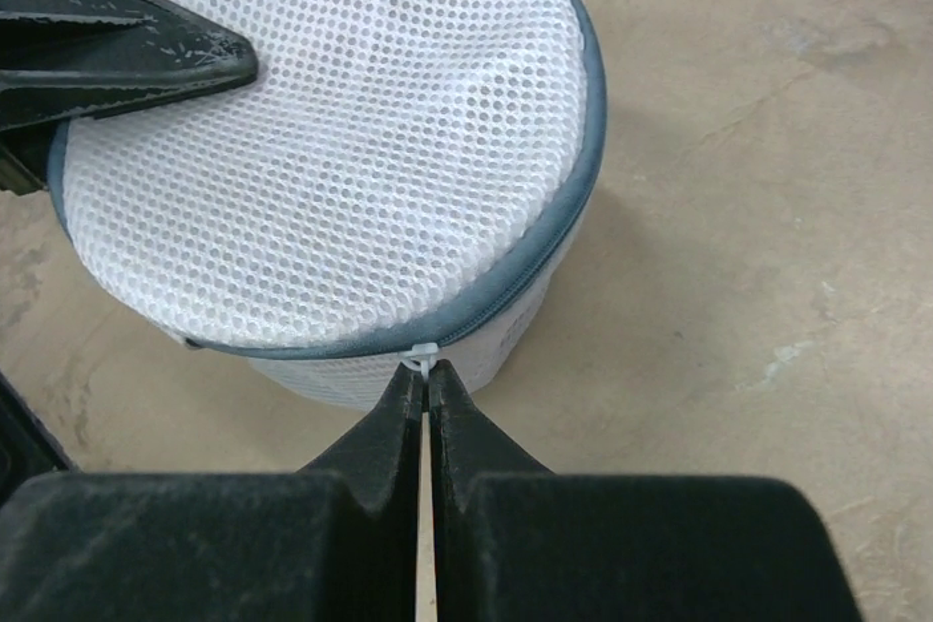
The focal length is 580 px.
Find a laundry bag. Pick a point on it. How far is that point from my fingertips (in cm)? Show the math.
Where the fingertips would meet: pixel (425, 371), depth ≈ 15.0 cm
Laundry bag: pixel (324, 215), depth ≈ 14.8 cm
Ahead = object depth - fingertip depth = 14.8 - 15.0 = -0.2 cm
Right of the fingertips ≈ -2.6 cm
Down from the fingertips ≈ -4.0 cm
Straight-line distance = √(ahead² + right² + down²) = √((-0.2)² + (-2.6)² + (-4.0)²) = 4.8 cm
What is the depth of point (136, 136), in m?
0.165
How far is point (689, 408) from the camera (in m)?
0.213
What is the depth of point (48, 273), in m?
0.405
